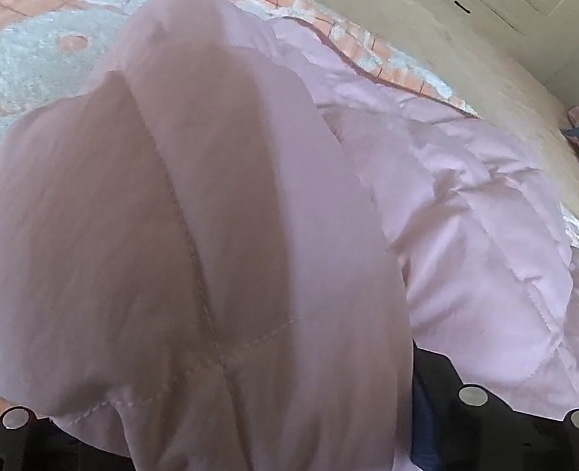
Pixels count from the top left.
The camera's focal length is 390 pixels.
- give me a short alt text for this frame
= gripper close to bunched-up pink fabric
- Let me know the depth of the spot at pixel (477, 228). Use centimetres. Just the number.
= 14.0
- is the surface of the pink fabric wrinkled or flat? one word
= wrinkled
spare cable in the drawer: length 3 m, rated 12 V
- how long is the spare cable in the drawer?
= The spare cable is 3 m long.
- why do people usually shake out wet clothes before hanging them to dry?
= It gets rid of some creases and helps them dry faster.
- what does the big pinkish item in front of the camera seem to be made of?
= padded, stitched fabric
